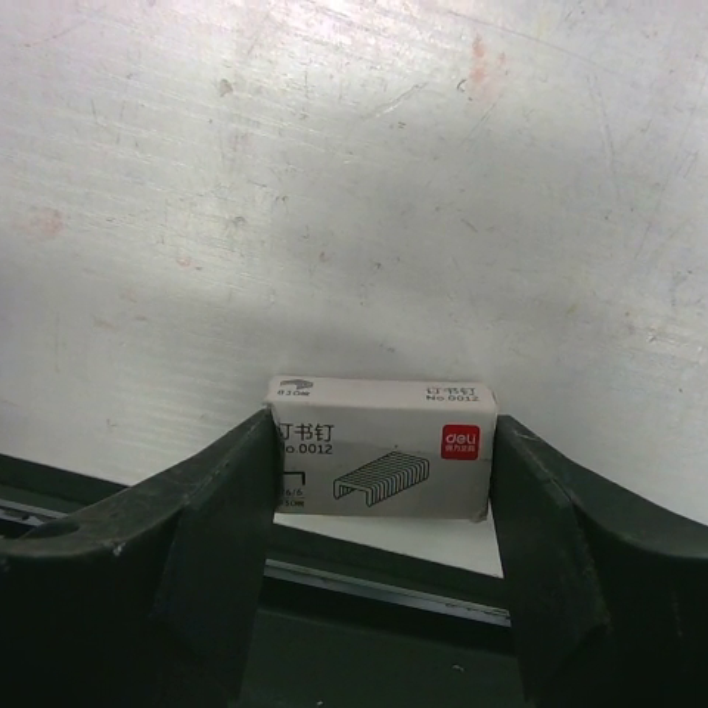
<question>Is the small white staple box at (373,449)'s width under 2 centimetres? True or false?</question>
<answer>False.</answer>
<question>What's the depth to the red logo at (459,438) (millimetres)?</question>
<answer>133 millimetres.</answer>
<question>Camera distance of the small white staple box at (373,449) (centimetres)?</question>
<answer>13.3 centimetres.</answer>
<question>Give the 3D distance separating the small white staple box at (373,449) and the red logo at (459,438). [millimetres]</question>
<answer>20 millimetres.</answer>
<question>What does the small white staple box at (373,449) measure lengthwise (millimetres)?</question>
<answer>48 millimetres.</answer>
